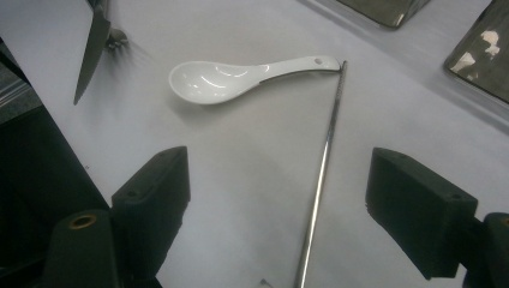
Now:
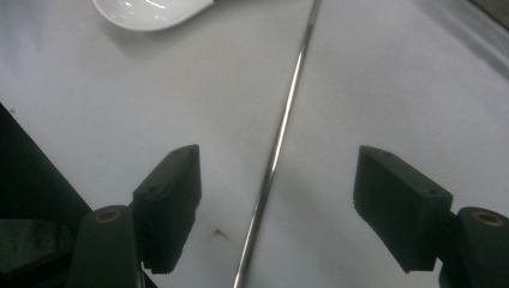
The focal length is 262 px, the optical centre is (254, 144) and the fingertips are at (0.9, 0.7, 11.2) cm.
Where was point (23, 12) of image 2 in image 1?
[110, 92]
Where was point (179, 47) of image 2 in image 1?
[230, 118]
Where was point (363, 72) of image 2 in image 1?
[386, 137]
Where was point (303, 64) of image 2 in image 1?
[333, 130]
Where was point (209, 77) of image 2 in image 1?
[254, 141]
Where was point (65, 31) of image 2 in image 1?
[139, 106]
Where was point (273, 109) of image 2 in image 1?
[309, 169]
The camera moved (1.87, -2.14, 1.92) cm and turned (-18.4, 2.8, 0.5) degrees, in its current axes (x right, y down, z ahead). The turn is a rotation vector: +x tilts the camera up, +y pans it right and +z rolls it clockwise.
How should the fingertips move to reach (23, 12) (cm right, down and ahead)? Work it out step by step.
Same point in image 1: (110, 92)
Lens distortion: small
Corrected for the turn = (110, 92) rotated by (18.4, -2.8, -0.5) degrees = (72, -7)
Shift in x = 72 − 23 = 49 px
Pixels from centre = 72 − 254 = -182 px
Depth = (focal length × move right − pixels from centre × move ahead) / shift = (262 × 1.87 − (-182) × 1.92) / 49 = (489.94 − (-349.44)) / 49 = 839.38 / 49 = 17.1 cm
Right of the camera = (x − centre x) × depth / focal length = (23 − 254) × 17.1 / 262 = -15.1 cm
Down from the camera = (y − centre y) × depth / focal length = (12 − 144) × 17.1 / 262 = -8.6 cm
From the fingertips = (right, down, depth) − fingertips = (-15.1, -8.6, 17.1) − (0.9, 0.7, 11.2) = (-16.0, -9.3, 5.9) cm
Between the fingers? no
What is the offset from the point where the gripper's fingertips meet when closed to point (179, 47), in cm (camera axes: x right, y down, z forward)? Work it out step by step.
Same point in image 1: (230, 118)
Lens distortion: small
Corrected for the turn = (230, 118) rotated by (18.4, -2.8, -0.5) degrees = (214, 27)
Shift in x = 214 − 179 = 35 px
Pixels from centre = 214 − 254 = -40 px
Depth = (focal length × move right − pixels from centre × move ahead) / shift = (262 × 1.87 − (-40) × 1.92) / 35 = (489.94 − (-76.8)) / 35 = 566.74 / 35 = 16.2 cm
Right of the camera = (x − centre x) × depth / focal length = (179 − 254) × 16.2 / 262 = -4.6 cm
Down from the camera = (y − centre y) × depth / focal length = (47 − 144) × 16.2 / 262 = -6.0 cm
From the fingertips = (right, down, depth) − fingertips = (-4.6, -6.0, 16.2) − (0.9, 0.7, 11.2) = (-5.5, -6.7, 5.0) cm
Between the fingers? no
